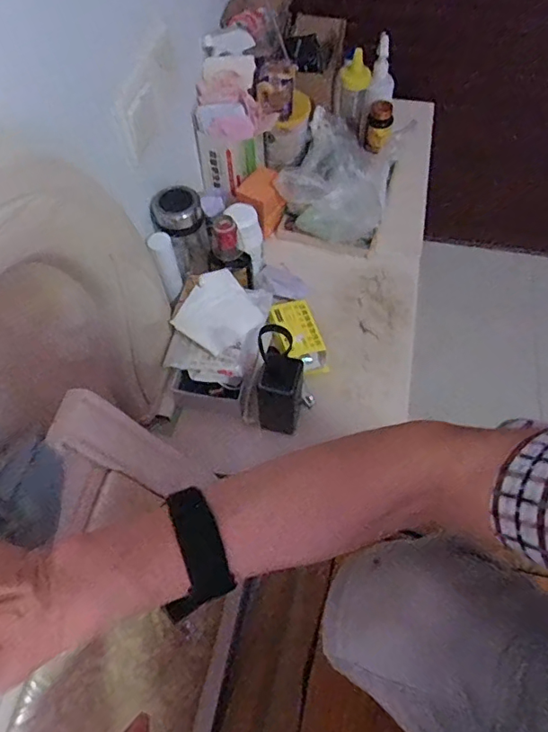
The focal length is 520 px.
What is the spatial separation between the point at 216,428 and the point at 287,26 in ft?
2.810

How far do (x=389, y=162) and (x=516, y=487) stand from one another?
0.909m

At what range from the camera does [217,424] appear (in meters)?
0.769

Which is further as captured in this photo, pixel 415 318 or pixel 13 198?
pixel 415 318

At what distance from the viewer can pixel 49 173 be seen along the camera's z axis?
43.6 cm

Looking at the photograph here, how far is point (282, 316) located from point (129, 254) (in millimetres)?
294

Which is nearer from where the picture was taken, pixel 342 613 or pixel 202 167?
pixel 342 613

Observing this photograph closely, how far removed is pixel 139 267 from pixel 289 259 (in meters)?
0.347

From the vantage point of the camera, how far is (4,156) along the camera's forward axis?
15.43 inches

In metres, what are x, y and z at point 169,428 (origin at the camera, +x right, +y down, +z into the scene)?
(-0.155, 0.093, 0.765)

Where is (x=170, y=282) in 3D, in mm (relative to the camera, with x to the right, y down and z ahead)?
(-156, -125, 775)

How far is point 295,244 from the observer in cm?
93.4

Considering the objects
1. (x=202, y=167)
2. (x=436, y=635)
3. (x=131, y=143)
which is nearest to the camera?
(x=436, y=635)

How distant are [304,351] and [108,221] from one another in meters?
0.373

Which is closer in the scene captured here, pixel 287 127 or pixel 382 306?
pixel 382 306

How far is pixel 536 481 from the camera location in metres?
0.259

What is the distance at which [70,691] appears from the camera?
1.293 feet

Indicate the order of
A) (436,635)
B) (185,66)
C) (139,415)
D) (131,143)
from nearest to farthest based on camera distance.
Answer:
(436,635), (131,143), (139,415), (185,66)

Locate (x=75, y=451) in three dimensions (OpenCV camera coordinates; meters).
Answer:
(-0.163, 0.071, 0.425)

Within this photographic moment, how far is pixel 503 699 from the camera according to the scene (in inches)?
12.97

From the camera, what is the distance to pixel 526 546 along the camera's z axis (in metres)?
0.263

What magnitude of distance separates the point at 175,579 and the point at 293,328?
0.564 meters

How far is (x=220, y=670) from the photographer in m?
0.579
